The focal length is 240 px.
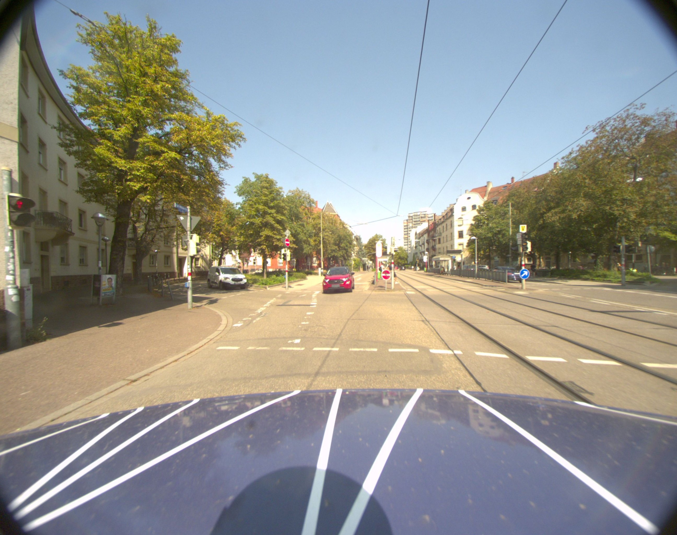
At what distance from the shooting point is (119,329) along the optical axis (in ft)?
21.4

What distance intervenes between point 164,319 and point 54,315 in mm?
3742

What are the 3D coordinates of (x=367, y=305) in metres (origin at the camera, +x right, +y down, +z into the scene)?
(1.16, 1.49, 10.13)

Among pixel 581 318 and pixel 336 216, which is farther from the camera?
pixel 336 216

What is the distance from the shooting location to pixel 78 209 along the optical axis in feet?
63.6

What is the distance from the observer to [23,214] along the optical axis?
4263 millimetres

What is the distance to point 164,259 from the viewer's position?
34.2 metres

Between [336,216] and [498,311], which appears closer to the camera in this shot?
[498,311]

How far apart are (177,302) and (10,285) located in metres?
8.02

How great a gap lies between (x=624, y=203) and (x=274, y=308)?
2782 cm

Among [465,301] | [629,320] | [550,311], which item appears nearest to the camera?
[629,320]

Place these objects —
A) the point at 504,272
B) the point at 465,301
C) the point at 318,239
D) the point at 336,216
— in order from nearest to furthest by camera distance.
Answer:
the point at 465,301 → the point at 504,272 → the point at 318,239 → the point at 336,216

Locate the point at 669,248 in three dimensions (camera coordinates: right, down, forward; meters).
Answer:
(41.51, -2.74, 29.94)

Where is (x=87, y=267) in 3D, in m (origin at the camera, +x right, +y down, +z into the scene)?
(-21.88, -0.21, 20.58)

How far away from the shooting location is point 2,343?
4.19m

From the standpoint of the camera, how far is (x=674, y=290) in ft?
45.7

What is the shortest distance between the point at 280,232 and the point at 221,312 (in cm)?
1565

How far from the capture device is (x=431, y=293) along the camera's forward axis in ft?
45.6

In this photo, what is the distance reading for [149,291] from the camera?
17.3 m

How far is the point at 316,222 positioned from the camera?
136 feet

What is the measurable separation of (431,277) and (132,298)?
29142 mm

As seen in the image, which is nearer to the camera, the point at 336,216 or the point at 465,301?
the point at 465,301

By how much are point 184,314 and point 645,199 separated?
1169 inches
